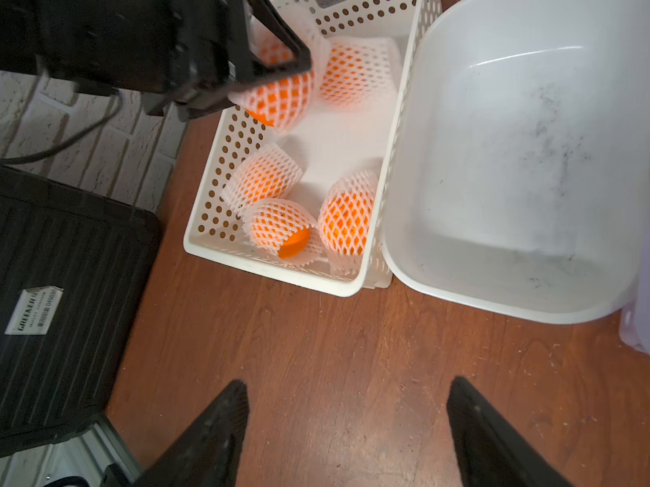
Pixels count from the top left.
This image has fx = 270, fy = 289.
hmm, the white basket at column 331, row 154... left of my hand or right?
left
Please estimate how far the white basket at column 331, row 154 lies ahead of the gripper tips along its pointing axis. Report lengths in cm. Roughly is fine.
30
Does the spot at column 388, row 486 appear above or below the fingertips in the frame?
below
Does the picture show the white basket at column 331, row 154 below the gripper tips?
no
